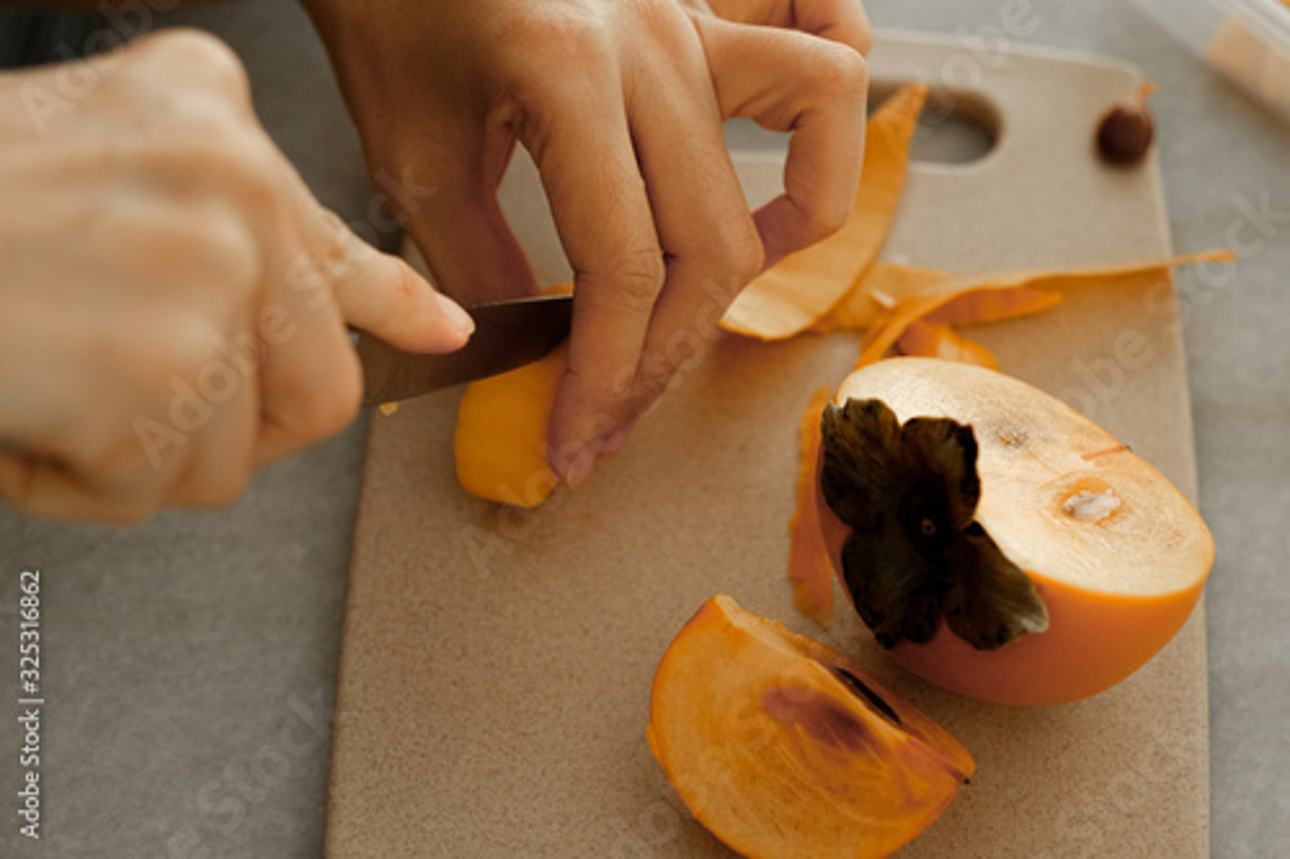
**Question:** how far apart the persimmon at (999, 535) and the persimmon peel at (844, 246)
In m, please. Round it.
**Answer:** Close to 0.11 m.

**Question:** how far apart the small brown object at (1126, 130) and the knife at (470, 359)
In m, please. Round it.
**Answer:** Close to 0.18 m.

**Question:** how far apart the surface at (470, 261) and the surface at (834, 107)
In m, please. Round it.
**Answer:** Close to 0.08 m.

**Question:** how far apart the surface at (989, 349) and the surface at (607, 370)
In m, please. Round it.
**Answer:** Close to 0.10 m.

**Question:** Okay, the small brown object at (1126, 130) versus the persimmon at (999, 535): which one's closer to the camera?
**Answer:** The closer one is the persimmon.

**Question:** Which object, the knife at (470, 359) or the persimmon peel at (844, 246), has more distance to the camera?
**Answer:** The persimmon peel is farther.

